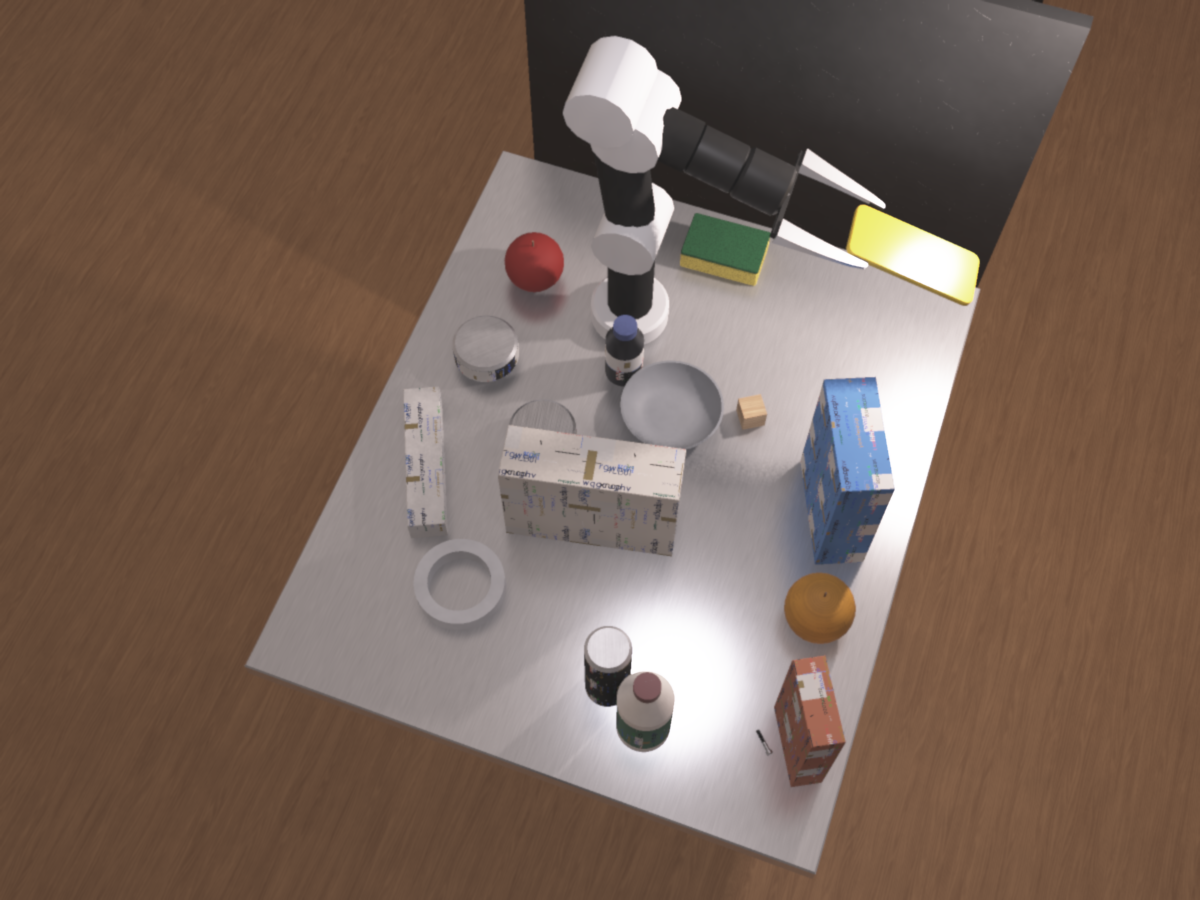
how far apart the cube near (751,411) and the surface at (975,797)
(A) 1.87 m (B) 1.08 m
(B) 1.08 m
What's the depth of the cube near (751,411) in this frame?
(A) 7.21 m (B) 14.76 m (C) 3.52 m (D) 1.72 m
(D) 1.72 m
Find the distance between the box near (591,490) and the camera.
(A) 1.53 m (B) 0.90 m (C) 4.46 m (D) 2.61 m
(A) 1.53 m
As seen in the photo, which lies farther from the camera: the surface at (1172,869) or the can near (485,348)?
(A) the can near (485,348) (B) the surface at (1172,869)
(B) the surface at (1172,869)
